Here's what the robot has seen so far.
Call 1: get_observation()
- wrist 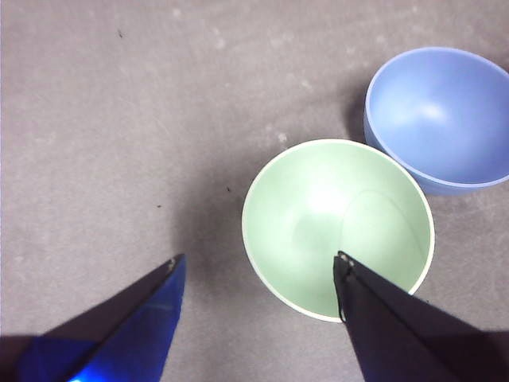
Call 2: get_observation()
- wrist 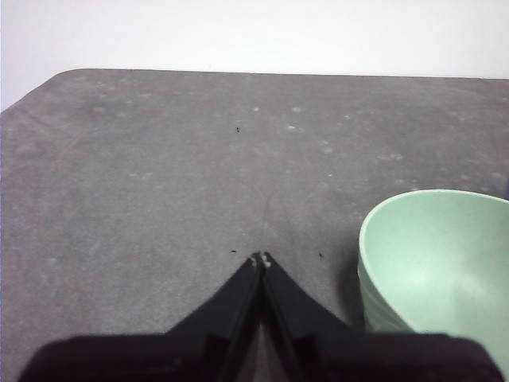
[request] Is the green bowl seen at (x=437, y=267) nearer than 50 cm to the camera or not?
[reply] yes
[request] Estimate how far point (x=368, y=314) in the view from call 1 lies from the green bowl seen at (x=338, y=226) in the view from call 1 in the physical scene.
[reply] 27.4 cm
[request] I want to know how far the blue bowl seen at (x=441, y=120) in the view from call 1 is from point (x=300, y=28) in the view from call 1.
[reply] 21.1 cm
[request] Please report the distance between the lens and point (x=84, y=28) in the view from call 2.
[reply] 69.2 cm
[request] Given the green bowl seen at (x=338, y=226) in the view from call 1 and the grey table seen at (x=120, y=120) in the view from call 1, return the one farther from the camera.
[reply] the grey table
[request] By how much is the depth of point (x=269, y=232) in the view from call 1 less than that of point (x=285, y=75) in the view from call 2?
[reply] 42.5 cm
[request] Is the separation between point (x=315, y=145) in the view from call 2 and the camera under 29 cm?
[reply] no
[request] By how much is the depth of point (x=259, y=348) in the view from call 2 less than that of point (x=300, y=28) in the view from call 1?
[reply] 23.4 cm
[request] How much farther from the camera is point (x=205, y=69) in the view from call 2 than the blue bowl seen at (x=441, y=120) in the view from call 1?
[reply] 35.8 cm
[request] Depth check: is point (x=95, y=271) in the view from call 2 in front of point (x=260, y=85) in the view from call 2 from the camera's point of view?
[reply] yes
